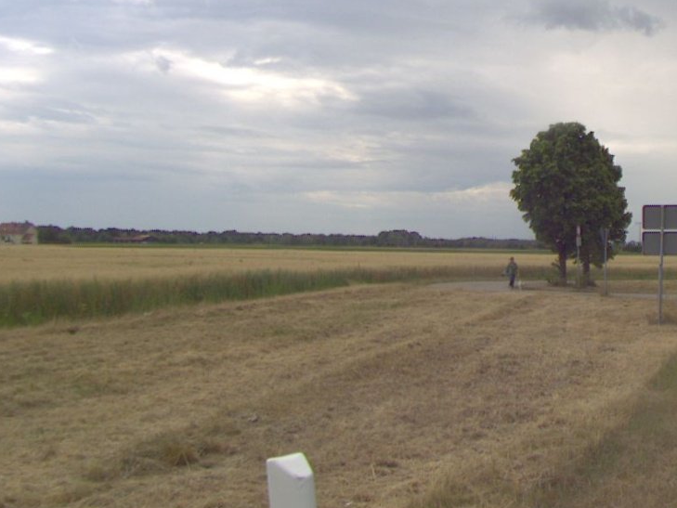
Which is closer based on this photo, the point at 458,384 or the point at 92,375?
the point at 458,384

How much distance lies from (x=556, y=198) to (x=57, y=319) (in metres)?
30.4

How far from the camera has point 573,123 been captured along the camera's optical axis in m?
46.4

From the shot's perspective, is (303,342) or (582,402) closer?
(582,402)

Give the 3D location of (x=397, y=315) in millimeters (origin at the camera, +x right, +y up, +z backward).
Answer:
(1538, -1475, -23181)

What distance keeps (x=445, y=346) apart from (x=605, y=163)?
39.5 meters

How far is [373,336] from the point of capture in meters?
17.7

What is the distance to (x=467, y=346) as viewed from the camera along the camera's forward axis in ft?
51.4

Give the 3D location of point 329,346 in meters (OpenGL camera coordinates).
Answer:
(-0.11, -1.48, -15.58)

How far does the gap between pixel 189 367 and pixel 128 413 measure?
3809 mm

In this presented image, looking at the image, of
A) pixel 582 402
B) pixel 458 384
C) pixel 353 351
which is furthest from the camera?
pixel 353 351

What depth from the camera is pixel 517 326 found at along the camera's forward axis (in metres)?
20.6

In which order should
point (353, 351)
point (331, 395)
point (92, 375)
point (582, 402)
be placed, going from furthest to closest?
point (353, 351) > point (92, 375) > point (331, 395) > point (582, 402)

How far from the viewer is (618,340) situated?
17144 mm

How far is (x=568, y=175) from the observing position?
147 feet

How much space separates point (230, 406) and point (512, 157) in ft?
127

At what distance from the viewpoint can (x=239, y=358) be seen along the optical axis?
1463 centimetres

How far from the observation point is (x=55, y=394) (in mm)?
10795

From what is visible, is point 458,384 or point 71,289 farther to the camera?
point 71,289

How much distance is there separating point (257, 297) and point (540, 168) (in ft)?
66.2

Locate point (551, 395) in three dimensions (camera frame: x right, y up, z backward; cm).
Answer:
(240, -154, -1019)

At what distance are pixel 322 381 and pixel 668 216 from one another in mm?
13712

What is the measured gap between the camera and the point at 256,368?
43.8 ft
